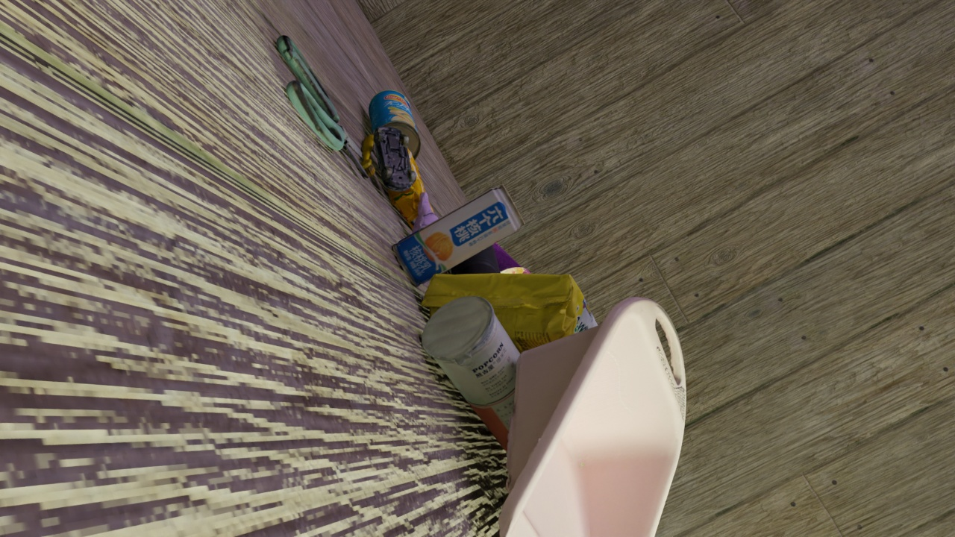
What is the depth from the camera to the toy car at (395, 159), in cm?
85.3
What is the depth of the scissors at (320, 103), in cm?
71.6
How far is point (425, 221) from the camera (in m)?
0.867
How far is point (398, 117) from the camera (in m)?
1.031
